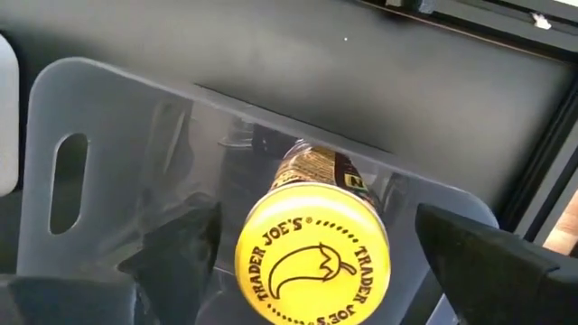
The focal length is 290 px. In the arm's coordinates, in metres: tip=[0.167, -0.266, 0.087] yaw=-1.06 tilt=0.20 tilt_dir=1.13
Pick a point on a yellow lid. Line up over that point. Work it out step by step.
Yellow lid: pixel (312, 255)
Going straight down, the gripper lands at: (322, 215)
Error right in the image ≈ -0.002 m
Error up in the image ≈ -0.003 m
Image right, in the arm's axes = (cos(yaw), sin(yaw)) = (cos(-1.06), sin(-1.06)) = (0.489, -0.872)
Image up, in the arm's axes = (-sin(yaw), cos(yaw)) = (0.872, 0.489)
Move = error right * image right + error up * image up = -0.002 * (0.489, -0.872) + (-0.003) * (0.872, 0.489) = (-0.004, 0.000) m
Goal = tip + move = (0.167, -0.266) + (-0.004, 0.000) = (0.163, -0.266) m
Distance to move = sqrt((-0.004)^2 + 0.000^2) = 0.004 m
Already lined up (within 0.02 m)? 0.004 < 0.02, so yes
